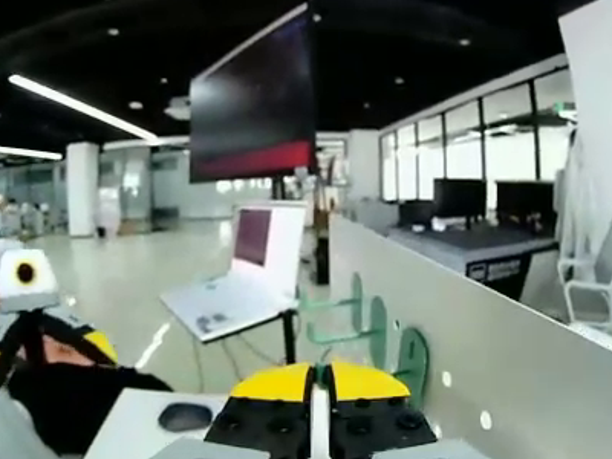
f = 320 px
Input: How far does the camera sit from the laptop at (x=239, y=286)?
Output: 868 mm
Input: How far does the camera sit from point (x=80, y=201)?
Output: 5623 mm
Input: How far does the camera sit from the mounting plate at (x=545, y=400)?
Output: 53 mm
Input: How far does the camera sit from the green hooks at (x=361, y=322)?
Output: 214 mm
